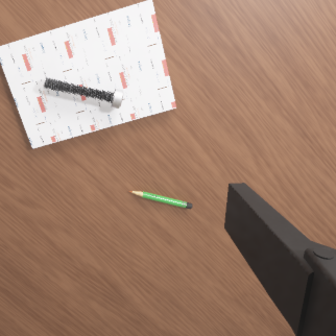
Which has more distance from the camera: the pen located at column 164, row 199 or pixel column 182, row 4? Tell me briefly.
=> The pen located at column 164, row 199 lies farther out.
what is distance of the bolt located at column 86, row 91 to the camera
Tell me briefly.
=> Its depth is about 15.5in.
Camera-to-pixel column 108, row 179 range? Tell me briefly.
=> I'd estimate 18.5in.
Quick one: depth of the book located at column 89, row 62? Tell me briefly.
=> 15.7in, roughly.
